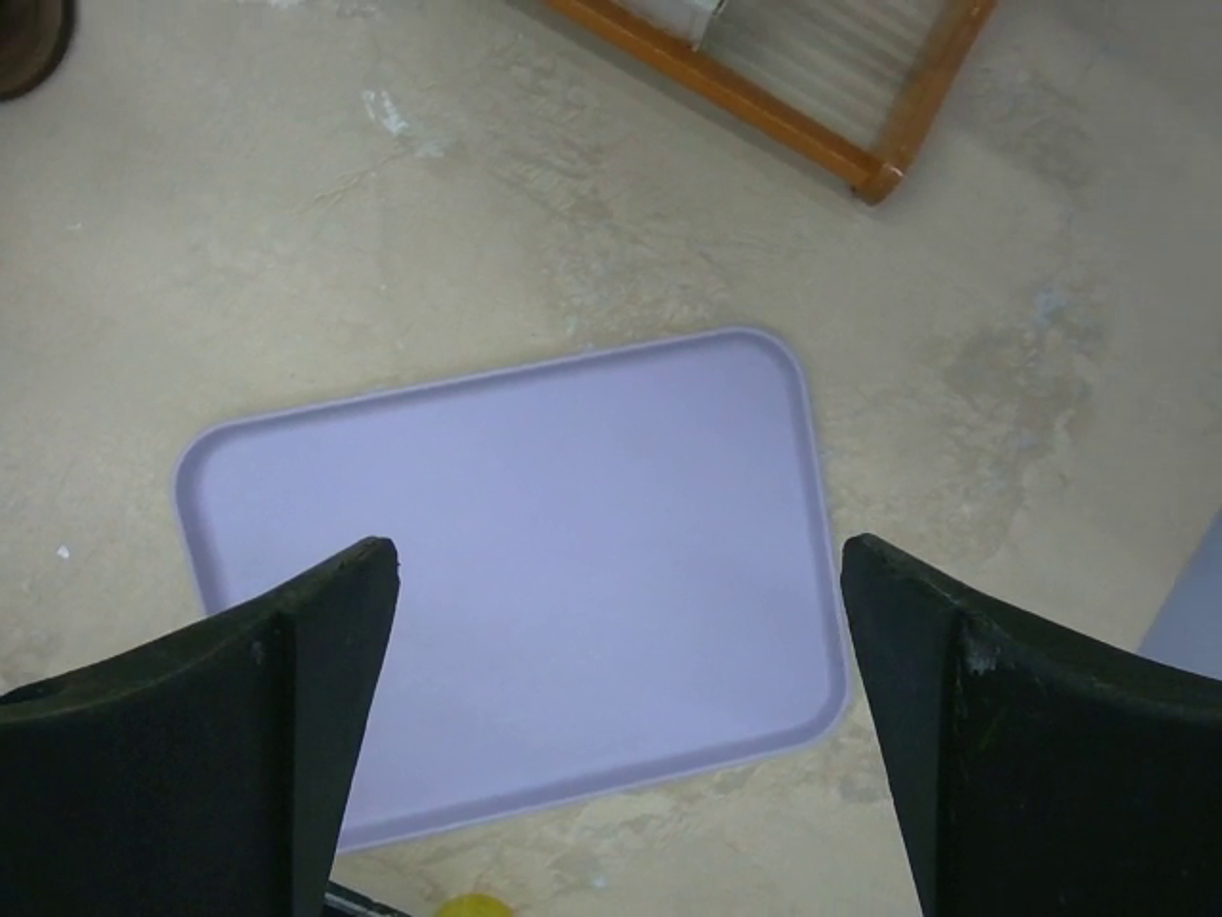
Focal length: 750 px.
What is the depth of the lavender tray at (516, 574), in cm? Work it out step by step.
True span: about 22.3 cm
Edge pixels: (478, 375), (561, 803)
Span in pixels = sqrt((561 - 478)^2 + (803 - 375)^2) = 436 px
Distance from the camera = focal length * true span / span in pixels = 750 * 22.3 / 436 = 38.4 cm
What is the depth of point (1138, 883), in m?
0.07
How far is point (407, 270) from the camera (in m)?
0.36
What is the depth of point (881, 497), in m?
0.40
